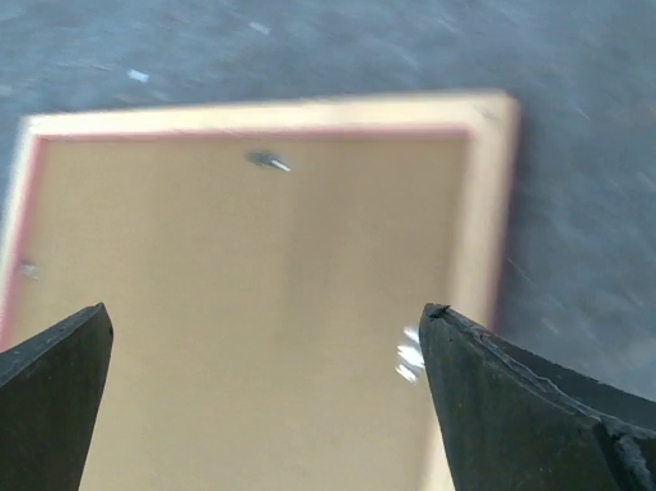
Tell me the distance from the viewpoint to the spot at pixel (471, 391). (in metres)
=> Around 0.12 m
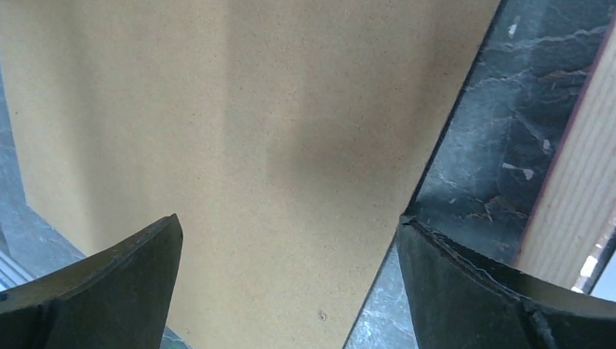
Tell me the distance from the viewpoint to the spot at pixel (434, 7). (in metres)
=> Around 0.12 m
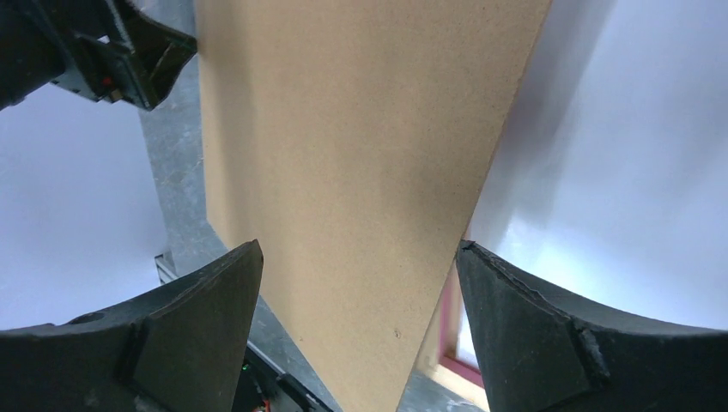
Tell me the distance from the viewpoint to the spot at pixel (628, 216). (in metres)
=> Around 0.14 m
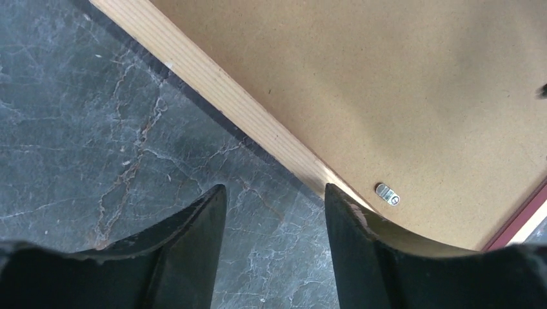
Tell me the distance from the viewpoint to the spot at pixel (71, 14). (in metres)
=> Around 0.12 m
